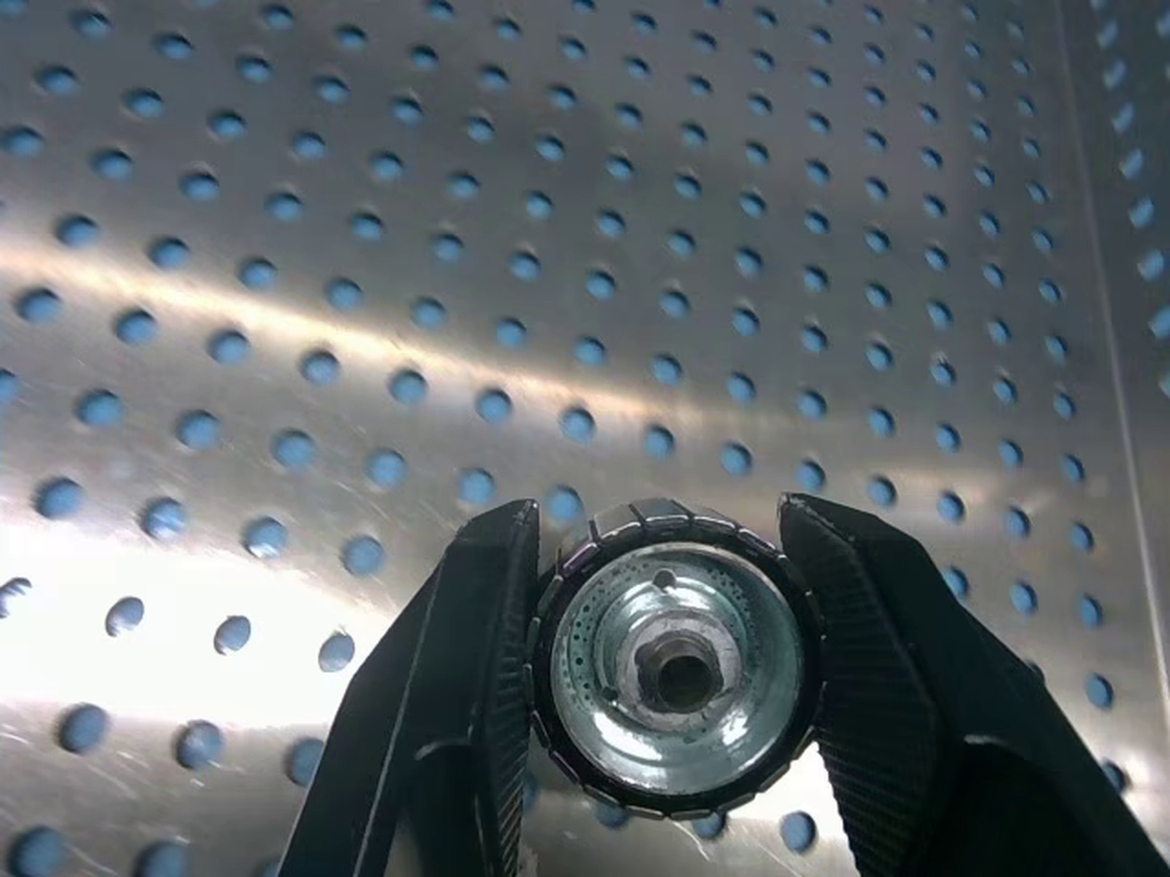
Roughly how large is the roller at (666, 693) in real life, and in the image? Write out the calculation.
Real span ≈ 3.6 cm
Opposite edges: (635, 810), (716, 512)
Span in the image = √((716 - 635)² + (810 - 512)²) = 309 px
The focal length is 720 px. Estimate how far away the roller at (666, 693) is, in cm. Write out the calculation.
Distance from the camera = focal length · real span / span in the image = 720 · 3.6 / 309 = 8.4 cm
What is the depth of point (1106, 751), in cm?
15.5
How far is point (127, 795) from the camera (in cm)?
11.1
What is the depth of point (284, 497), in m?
0.131
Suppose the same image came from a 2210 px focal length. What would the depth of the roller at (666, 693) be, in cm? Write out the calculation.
Distance from the camera = focal length · real span / span in the image = 2210 · 3.6 / 309 = 25.7 cm
